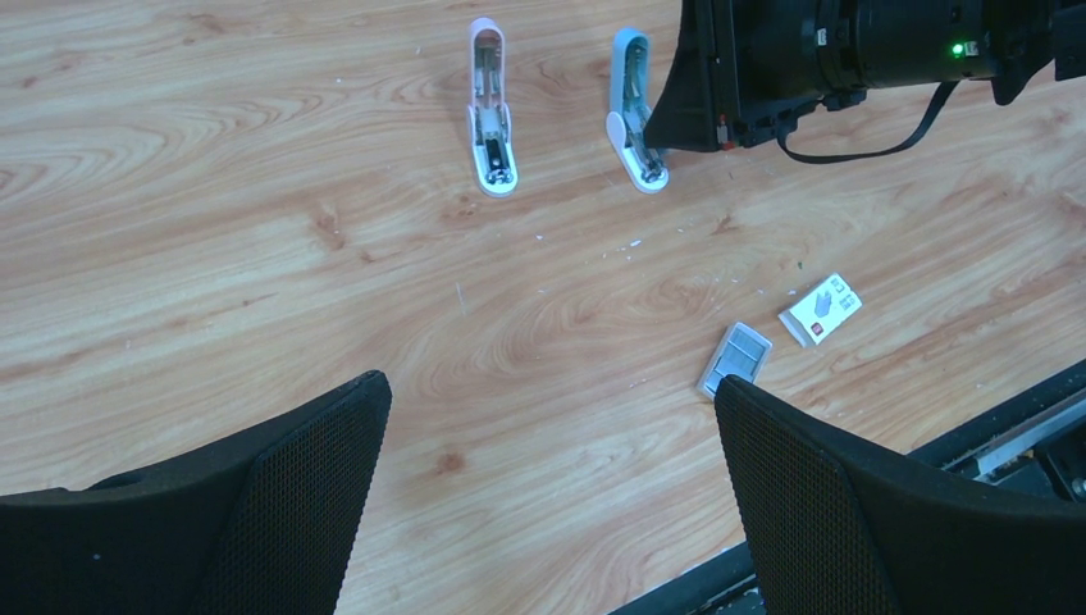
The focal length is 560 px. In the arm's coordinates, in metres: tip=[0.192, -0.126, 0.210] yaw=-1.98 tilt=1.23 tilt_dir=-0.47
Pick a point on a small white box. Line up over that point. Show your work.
Small white box: pixel (831, 304)
Spot straight below the gripper: (491, 456)
Offset right in the picture ≈ 0.237 m
Offset up in the picture ≈ 0.115 m
Picture right, in the arm's axes = (cos(yaw), sin(yaw)) = (cos(-1.98), sin(-1.98)) = (-0.398, -0.917)
Picture up, in the arm's axes = (-sin(yaw), cos(yaw)) = (0.917, -0.398)
Move = offset right × picture right + offset up × picture up = 0.237 × (-0.398, -0.917) + 0.115 × (0.917, -0.398) = (0.011, -0.263) m
Target = tip + move = (0.192, -0.126) + (0.011, -0.263) = (0.203, -0.389) m
Distance to move = √(0.011² + (-0.263)²) = 0.263 m
Lined up already (within 0.02 m)? 0.263 ≥ 0.02, so no
